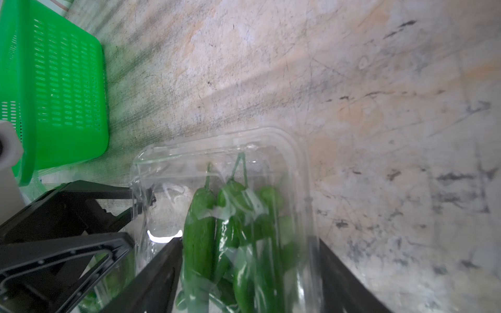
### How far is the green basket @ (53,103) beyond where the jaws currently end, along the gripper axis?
Approx. 16.8 cm

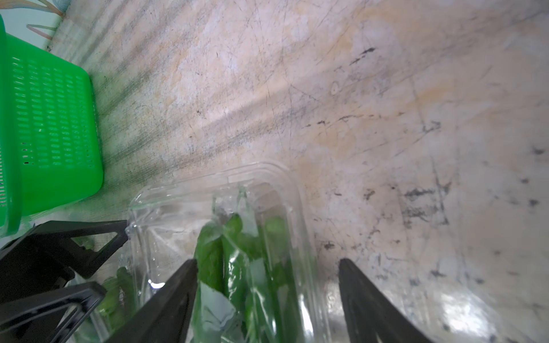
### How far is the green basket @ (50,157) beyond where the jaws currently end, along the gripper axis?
Approx. 16.1 cm

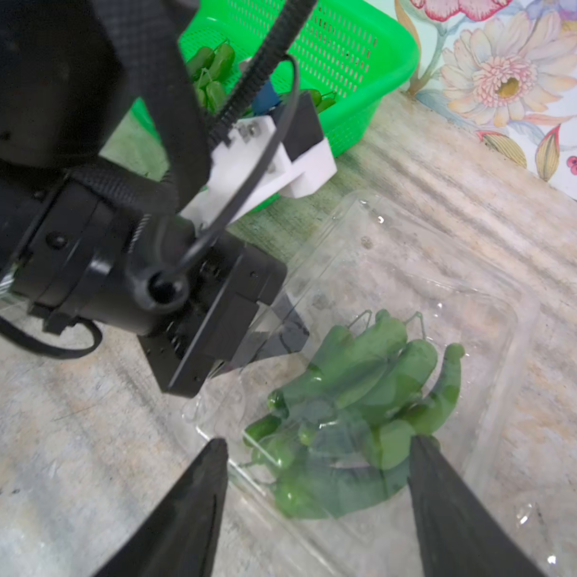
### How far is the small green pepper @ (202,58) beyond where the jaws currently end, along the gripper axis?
Approx. 39.3 cm

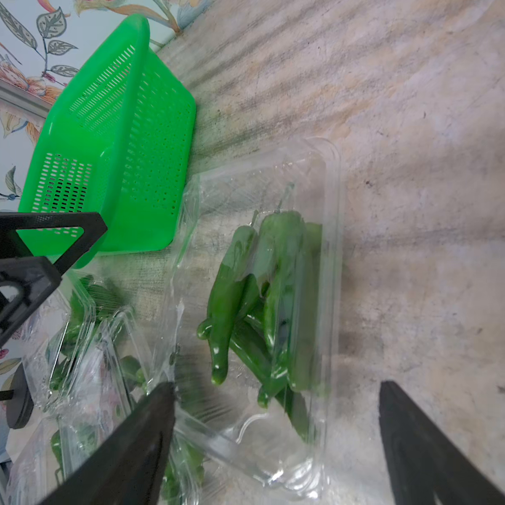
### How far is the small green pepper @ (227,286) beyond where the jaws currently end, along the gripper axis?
Approx. 8.8 cm

